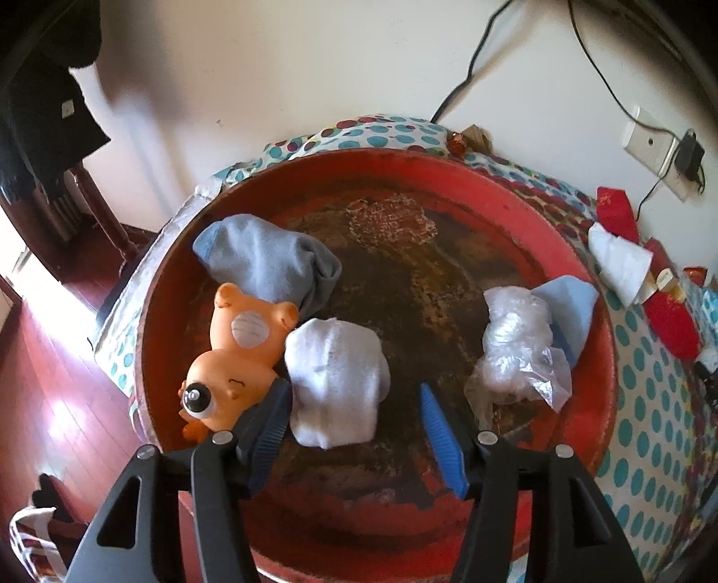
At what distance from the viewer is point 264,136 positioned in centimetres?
45.1

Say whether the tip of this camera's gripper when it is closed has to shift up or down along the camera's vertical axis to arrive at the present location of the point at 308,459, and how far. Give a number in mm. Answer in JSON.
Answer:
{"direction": "down", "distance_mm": 46}

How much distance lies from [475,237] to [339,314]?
143mm

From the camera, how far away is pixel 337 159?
23.2 cm

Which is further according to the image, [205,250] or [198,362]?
[205,250]

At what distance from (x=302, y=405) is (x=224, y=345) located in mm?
49

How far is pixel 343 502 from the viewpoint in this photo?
118 mm

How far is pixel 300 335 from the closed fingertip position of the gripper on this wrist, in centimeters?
3.4

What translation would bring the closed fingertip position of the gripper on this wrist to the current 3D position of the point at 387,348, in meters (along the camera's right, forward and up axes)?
(0.021, 0.036, 0.011)

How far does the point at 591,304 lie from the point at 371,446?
6.38 inches

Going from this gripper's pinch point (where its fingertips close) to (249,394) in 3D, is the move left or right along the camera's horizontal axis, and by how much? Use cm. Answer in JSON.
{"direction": "left", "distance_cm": 4.6}

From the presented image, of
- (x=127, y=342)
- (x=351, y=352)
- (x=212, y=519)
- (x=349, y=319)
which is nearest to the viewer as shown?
(x=212, y=519)

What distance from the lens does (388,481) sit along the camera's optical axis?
12.4cm

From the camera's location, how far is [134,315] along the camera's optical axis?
1.138ft

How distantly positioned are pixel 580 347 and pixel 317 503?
181 mm

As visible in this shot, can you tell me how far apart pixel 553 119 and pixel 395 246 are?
32.9 cm

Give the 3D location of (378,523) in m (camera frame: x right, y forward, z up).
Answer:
(0.013, 0.111, -0.112)

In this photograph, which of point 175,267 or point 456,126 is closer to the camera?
point 175,267

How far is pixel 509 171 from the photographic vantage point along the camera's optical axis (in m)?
0.302

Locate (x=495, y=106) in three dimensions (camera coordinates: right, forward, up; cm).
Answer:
(19.8, 27.0, 28.4)

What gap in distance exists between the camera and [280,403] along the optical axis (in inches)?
3.85

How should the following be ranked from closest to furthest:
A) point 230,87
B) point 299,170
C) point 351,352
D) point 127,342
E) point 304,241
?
1. point 351,352
2. point 304,241
3. point 299,170
4. point 127,342
5. point 230,87

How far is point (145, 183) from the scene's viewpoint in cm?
71.5

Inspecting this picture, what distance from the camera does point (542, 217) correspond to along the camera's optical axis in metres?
0.190

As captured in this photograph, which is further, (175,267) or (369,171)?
(369,171)

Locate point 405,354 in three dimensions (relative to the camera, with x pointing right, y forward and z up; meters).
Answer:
(0.031, 0.165, -0.028)

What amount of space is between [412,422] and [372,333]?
0.058 meters
